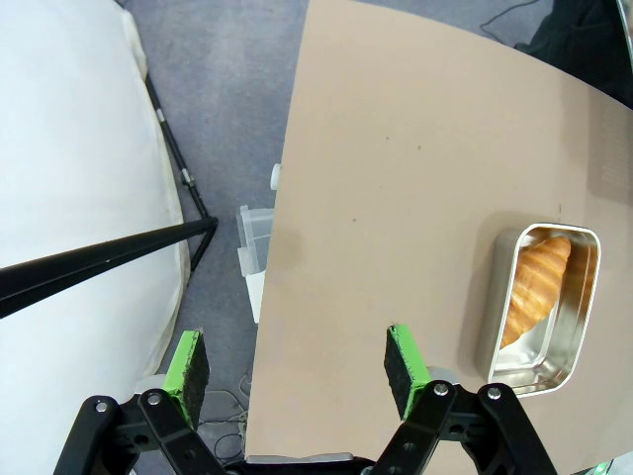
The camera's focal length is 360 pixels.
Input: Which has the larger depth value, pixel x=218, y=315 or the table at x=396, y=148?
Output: Pixel x=218, y=315.
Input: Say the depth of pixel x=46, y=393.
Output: 472 mm.
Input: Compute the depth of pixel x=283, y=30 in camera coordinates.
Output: 1140 mm.
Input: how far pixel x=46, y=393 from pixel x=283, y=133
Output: 1035 mm.
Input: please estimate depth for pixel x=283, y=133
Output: 1193 mm.
